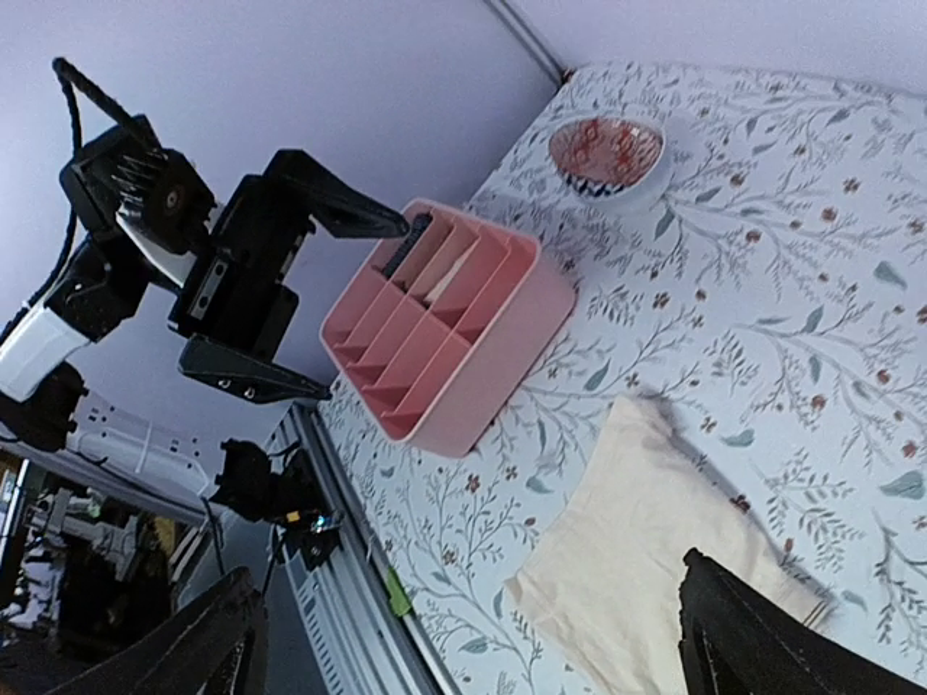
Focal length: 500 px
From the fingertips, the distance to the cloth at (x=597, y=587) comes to 11.5 in.
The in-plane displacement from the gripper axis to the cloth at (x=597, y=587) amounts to 3.9 in to the right and 8.7 in down.
